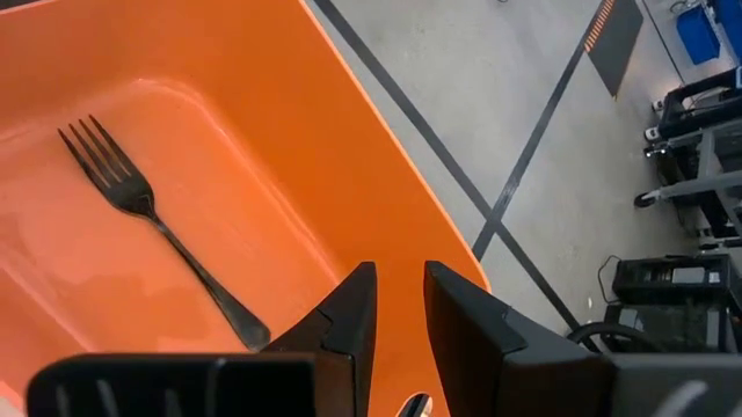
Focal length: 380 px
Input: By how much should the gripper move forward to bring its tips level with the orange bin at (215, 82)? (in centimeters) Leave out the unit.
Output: 16.4
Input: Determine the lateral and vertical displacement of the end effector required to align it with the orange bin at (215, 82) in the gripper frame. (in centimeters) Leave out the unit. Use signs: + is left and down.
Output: [+11.2, -4.8]
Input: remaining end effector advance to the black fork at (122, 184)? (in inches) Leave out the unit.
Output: 4.8
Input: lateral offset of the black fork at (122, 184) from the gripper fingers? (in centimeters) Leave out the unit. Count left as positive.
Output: +16.0
